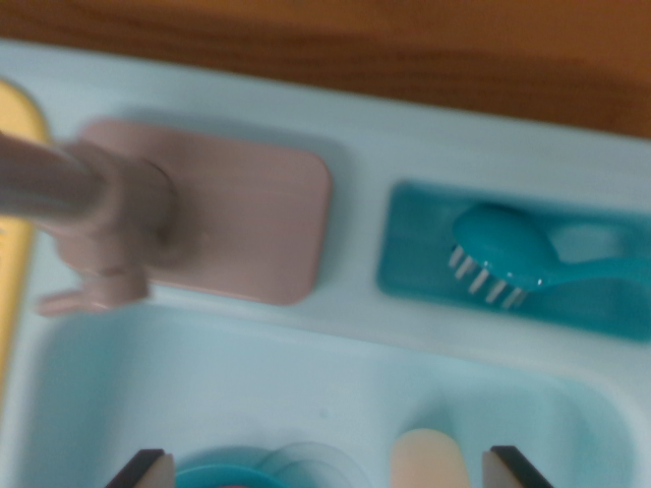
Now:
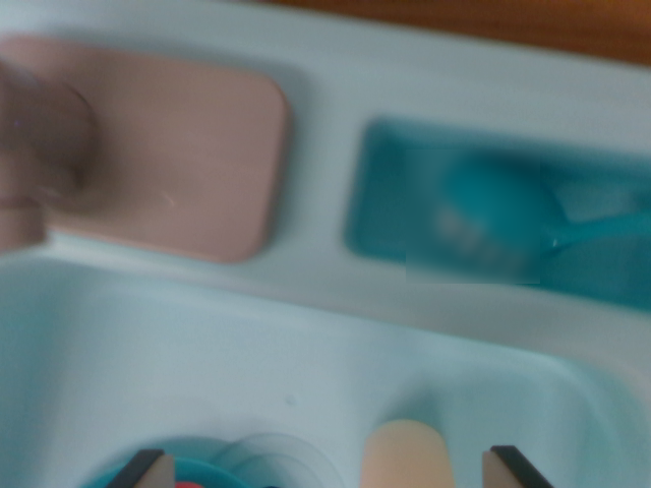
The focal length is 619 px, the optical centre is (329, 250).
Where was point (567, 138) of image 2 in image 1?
[558, 196]
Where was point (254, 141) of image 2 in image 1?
[304, 206]
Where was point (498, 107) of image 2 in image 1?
[501, 171]
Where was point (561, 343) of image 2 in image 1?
[557, 365]
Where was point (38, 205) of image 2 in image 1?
[142, 269]
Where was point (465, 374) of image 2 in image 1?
[475, 388]
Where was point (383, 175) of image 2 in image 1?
[403, 221]
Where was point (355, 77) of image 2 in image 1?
[382, 149]
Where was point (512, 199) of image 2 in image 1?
[513, 245]
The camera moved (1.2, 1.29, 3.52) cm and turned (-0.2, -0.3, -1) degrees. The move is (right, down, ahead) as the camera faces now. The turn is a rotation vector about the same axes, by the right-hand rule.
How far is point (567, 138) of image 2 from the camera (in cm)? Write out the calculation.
Match in image 1: (558, 196)
Lens distortion: small
Without the rotation = (558, 196) rotated by (0.2, 0.3, 1) degrees = (563, 198)
Parallax in y = 198 - 138 = 60 px
Pixels from centre = 198 - 250 = -52 px
Depth = (focal length · move down - pixels from centre · move ahead) / parallax = (619 · 1.29 - (-52) · 3.52) / 60 = (798.51 - (-183.04)) / 60 = 981.55 / 60 = 16.4 cm
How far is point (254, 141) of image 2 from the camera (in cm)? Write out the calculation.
Match in image 1: (304, 206)
Lens distortion: small
Without the rotation = (304, 206) rotated by (0.2, 0.3, 1) degrees = (308, 203)
Parallax in y = 203 - 141 = 62 px
Pixels from centre = 203 - 250 = -47 px
Depth = (focal length · move down - pixels from centre · move ahead) / parallax = (619 · 1.29 - (-47) · 3.52) / 62 = (798.51 - (-165.44)) / 62 = 963.95 / 62 = 15.5 cm
